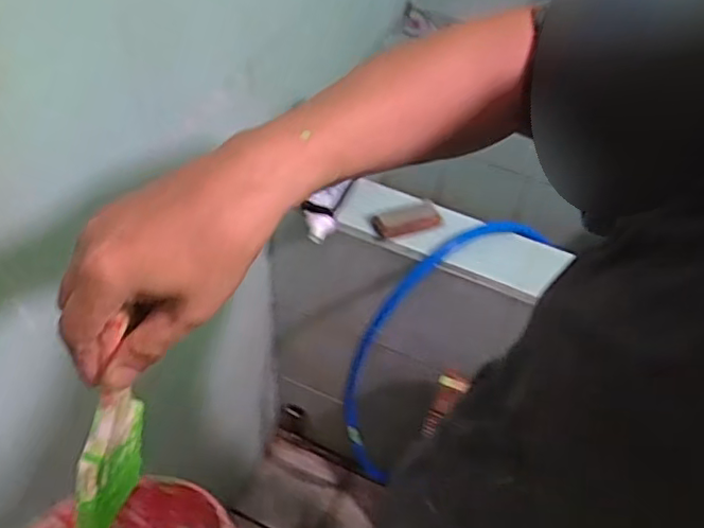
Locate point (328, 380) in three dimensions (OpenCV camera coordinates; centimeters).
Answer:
(-5.0, 24.4, 135.9)

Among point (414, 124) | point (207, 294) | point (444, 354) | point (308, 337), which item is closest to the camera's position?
point (207, 294)

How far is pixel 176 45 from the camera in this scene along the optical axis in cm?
71.0

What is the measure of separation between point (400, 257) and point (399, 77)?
608 millimetres

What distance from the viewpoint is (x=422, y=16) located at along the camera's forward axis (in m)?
1.36

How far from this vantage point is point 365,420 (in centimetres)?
132.3

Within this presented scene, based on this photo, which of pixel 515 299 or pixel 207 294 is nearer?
pixel 207 294

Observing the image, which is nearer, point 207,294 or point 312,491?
point 207,294

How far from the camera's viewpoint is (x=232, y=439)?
149.1 centimetres

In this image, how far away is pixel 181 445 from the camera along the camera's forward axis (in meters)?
1.45

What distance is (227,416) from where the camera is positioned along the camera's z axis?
57.94 inches

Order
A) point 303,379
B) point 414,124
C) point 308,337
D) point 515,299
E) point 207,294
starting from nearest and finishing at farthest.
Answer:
point 207,294 → point 414,124 → point 515,299 → point 308,337 → point 303,379

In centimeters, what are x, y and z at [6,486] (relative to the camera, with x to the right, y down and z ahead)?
(-33.5, 21.6, 62.9)

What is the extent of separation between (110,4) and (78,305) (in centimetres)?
40.8

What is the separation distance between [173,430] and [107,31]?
1023 millimetres

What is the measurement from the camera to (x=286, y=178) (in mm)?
327

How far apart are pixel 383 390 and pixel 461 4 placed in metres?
0.95

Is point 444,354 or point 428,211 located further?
point 444,354

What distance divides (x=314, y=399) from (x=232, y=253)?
1.14 m

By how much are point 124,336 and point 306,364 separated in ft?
3.27

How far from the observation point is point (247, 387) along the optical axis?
1.46 metres

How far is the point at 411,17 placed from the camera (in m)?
1.36

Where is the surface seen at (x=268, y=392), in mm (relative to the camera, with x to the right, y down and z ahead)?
(-191, 296, 1487)
